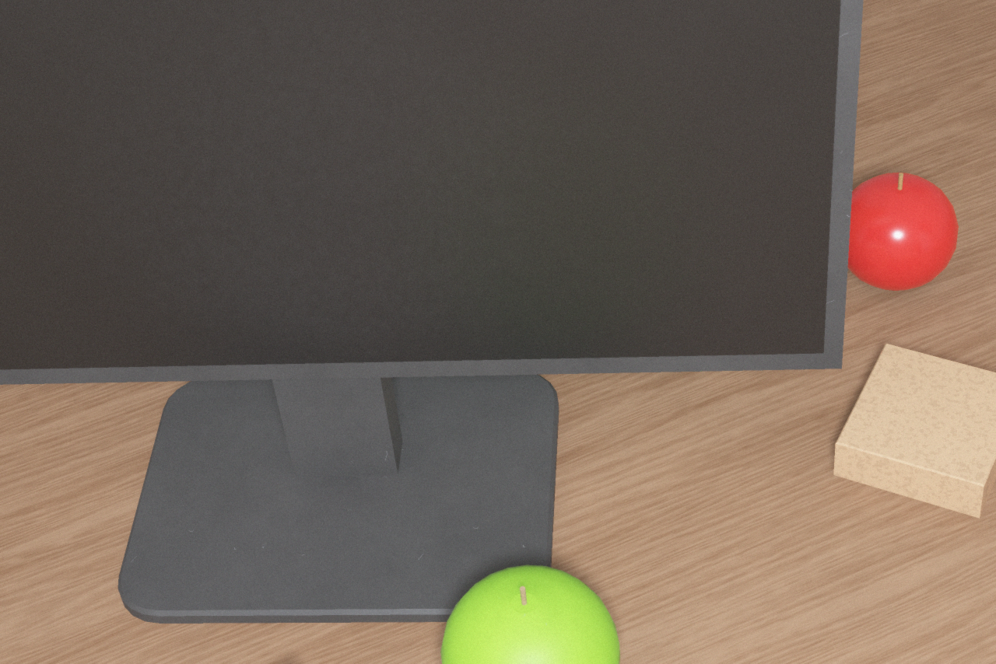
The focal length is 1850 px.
**Question:** I'd like to know which is nearer the camera: the box at (923, 431) or the spot at pixel (97, 117).
**Answer:** the spot at pixel (97, 117)

**Question:** What's the 3D distance the monitor at (404, 255) to the box at (923, 431)? A rough figure will do.
**Answer:** 11 in

**Question:** Give me the range from the camera to the monitor at (404, 255). A rough figure will do.
**Answer:** 34 in

**Question:** In this photo, does the spot at pixel (677, 236) lie less than 10 in from the point the shot was taken from? (yes/no)
**Answer:** no

**Question:** Please report the distance between the lens and the spot at pixel (785, 476). A rough figure will do.
**Answer:** 38 in

**Question:** From where this photo was taken, how far away is the spot at pixel (294, 484)? A rough figure will do.
**Answer:** 38 in

